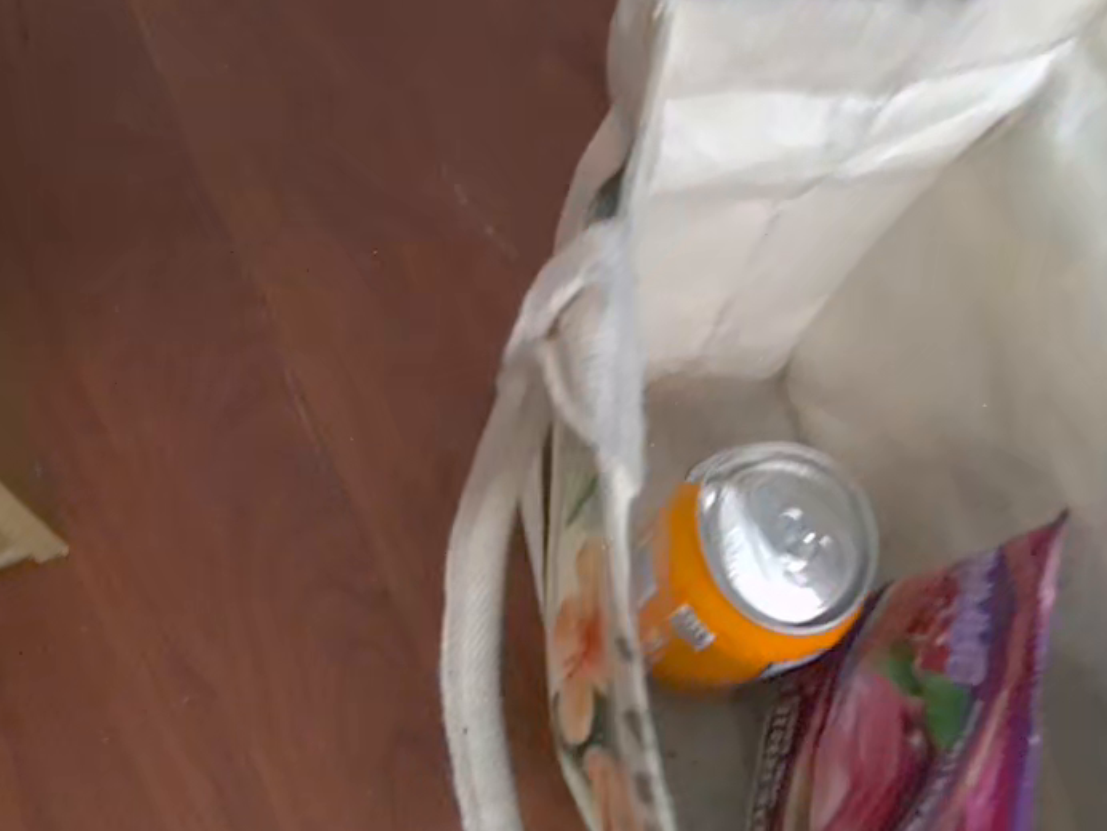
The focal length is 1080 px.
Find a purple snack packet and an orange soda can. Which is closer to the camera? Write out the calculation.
Purple snack packet: at (893, 806), depth: about 28.5 cm
Orange soda can: at (765, 525), depth: about 31.5 cm
Comparison: 28.5 < 31.5
Answer: purple snack packet
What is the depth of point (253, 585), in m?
0.406
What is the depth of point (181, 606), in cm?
39.9
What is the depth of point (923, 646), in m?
0.289
